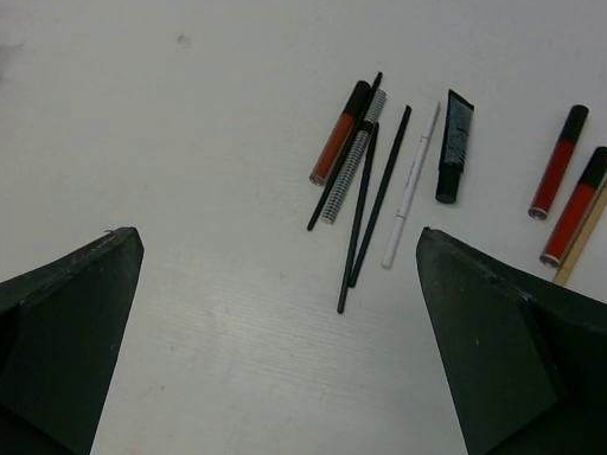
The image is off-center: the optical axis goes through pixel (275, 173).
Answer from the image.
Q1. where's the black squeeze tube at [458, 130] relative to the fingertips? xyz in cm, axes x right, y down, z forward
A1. (14.1, -5.4, 21.2)

